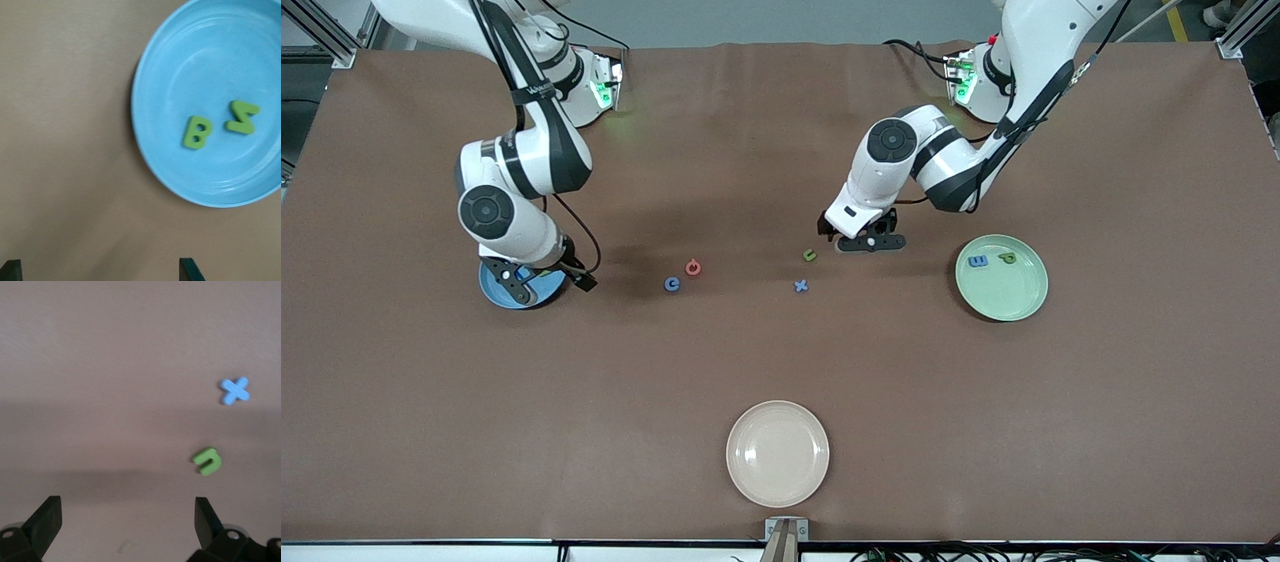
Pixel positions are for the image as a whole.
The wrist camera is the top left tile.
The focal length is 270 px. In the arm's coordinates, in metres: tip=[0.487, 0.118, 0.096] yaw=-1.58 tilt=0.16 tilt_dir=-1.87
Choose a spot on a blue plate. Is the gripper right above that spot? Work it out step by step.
Blue plate: pixel (227, 62)
Spot straight below the gripper: (89, 210)
Gap right in the image ≈ 0.138 m
Gap up in the image ≈ 0.143 m
Image right, in the arm's axes = (cos(yaw), sin(yaw)) = (cos(-1.58), sin(-1.58)) = (-0.009, -1.000)
Image up, in the arm's axes = (-sin(yaw), cos(yaw)) = (1.000, -0.009)
Move = gap right × image right + gap up × image up = 0.138 × (-0.009, -1.000) + 0.143 × (1.000, -0.009) = (0.142, -0.139) m
New position = tip + move = (0.487, 0.118) + (0.142, -0.139) = (0.629, -0.021) m
Length of the move = √(0.142² + (-0.139)²) = 0.199 m
Lined up (within 0.02 m)? 0.199 ≥ 0.02, so no
